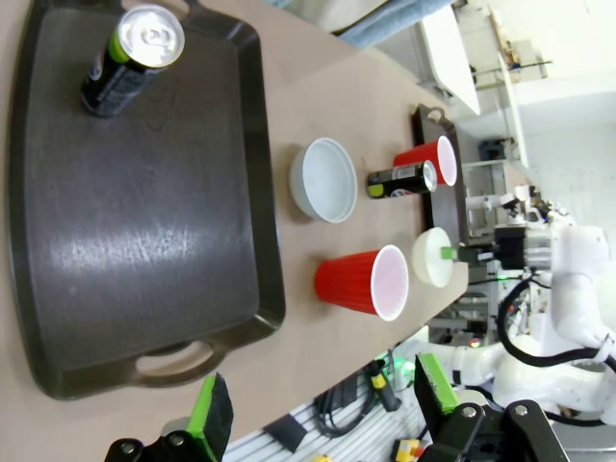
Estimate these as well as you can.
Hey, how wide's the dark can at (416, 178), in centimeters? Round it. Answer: 5 cm
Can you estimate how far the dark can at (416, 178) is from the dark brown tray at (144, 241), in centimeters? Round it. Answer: 40 cm
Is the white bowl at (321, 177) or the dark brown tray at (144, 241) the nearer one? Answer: the dark brown tray
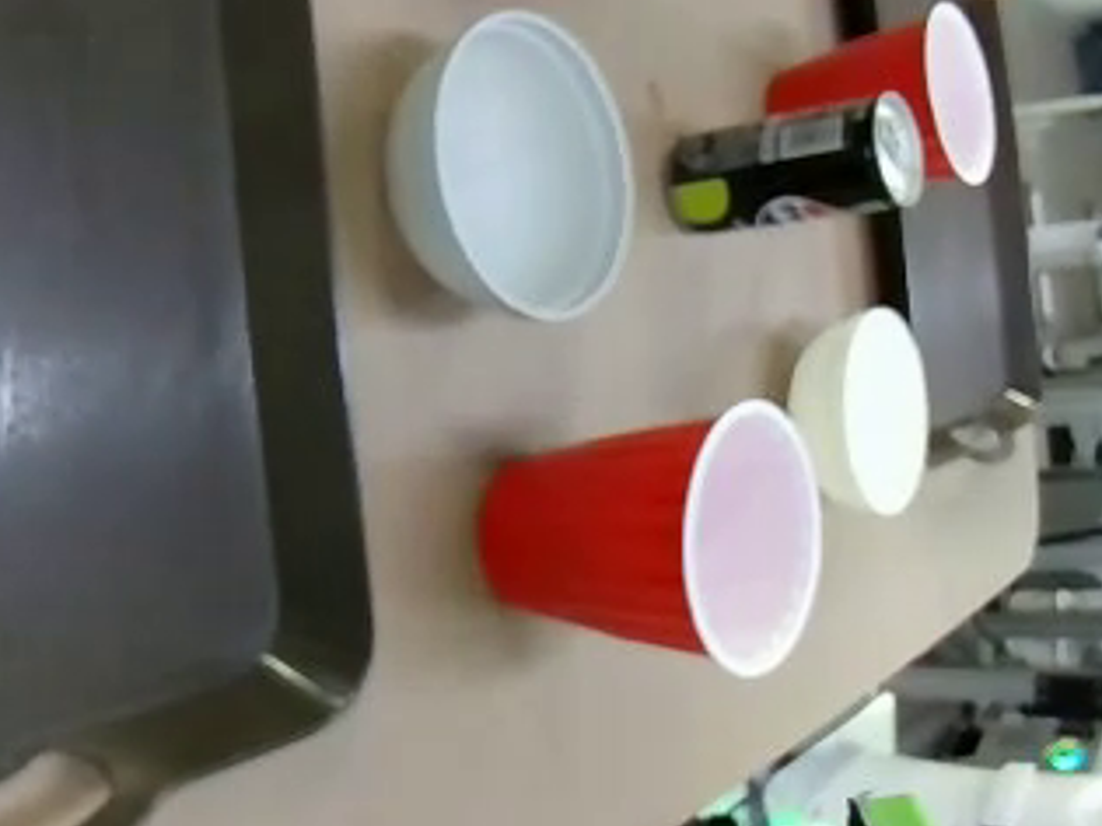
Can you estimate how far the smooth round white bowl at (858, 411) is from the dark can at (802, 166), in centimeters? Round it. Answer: 18 cm
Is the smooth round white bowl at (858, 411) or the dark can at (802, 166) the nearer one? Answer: the dark can
